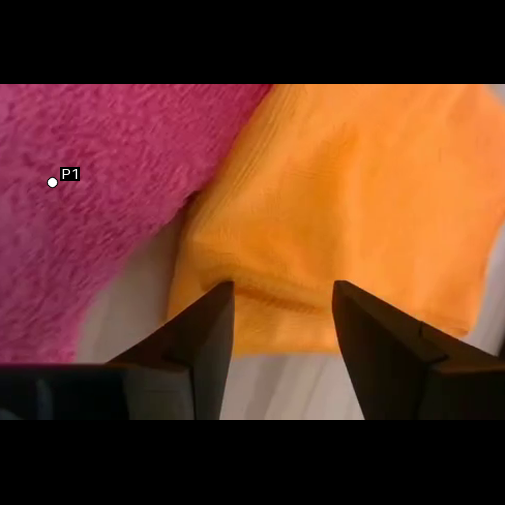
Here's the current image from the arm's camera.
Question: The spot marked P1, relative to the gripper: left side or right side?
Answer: left

